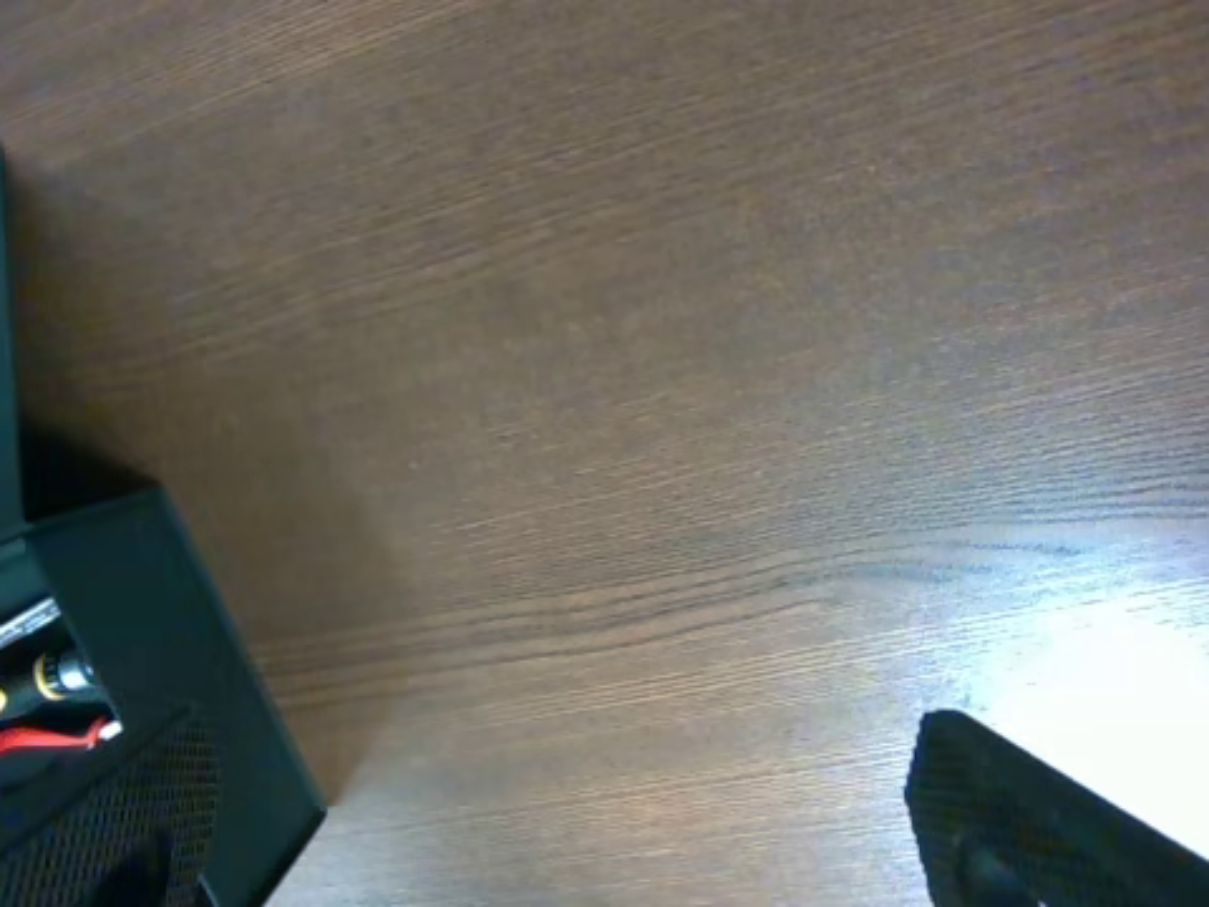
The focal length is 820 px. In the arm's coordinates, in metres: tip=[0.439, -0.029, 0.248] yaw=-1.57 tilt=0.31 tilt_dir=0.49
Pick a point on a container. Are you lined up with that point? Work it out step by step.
Container: pixel (162, 605)
Spot straight below the gripper: (654, 439)
Gap right in the image ≈ -0.211 m
Gap up in the image ≈ -0.076 m
Image right, in the arm's axes = (cos(yaw), sin(yaw)) = (cos(-1.57), sin(-1.57)) = (0.001, -1.000)
Image up, in the arm's axes = (-sin(yaw), cos(yaw)) = (1.000, 0.001)
Move = gap right × image right + gap up × image up = -0.211 × (0.001, -1.000) + (-0.076) × (1.000, 0.001) = (-0.076, 0.211) m
Target = tip + move = (0.439, -0.029) + (-0.076, 0.211) = (0.363, 0.182) m
Length of the move = √((-0.076)² + 0.211²) = 0.224 m
Lined up (within 0.02 m)? 0.224 ≥ 0.02, so no
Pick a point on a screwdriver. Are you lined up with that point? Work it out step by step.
Screwdriver: pixel (3, 686)
Spot straight below the gripper: (654, 439)
Gap right in the image ≈ -0.311 m
Gap up in the image ≈ -0.128 m
Image right, in the arm's axes = (cos(yaw), sin(yaw)) = (cos(-1.57), sin(-1.57)) = (0.001, -1.000)
Image up, in the arm's axes = (-sin(yaw), cos(yaw)) = (1.000, 0.001)
Move = gap right × image right + gap up × image up = -0.311 × (0.001, -1.000) + (-0.128) × (1.000, 0.001) = (-0.128, 0.311) m
Target = tip + move = (0.439, -0.029) + (-0.128, 0.311) = (0.311, 0.282) m
Length of the move = √((-0.128)² + 0.311²) = 0.336 m
Lined up (within 0.02 m)? 0.336 ≥ 0.02, so no
